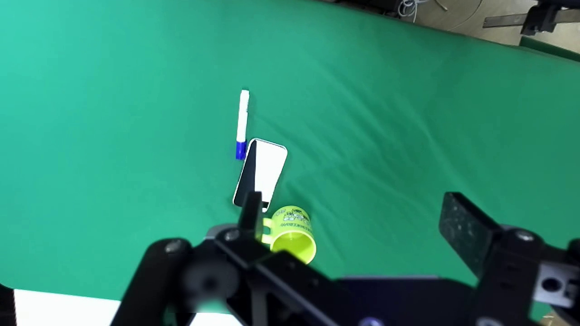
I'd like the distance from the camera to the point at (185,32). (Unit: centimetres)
The depth is 55.6 centimetres.

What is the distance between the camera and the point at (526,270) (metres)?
0.090 metres.

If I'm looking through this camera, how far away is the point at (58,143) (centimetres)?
I'd estimate 61.0 centimetres.

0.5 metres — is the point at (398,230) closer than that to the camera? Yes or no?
no

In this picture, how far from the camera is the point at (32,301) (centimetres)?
Around 74.0 centimetres.

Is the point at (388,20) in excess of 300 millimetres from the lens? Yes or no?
yes

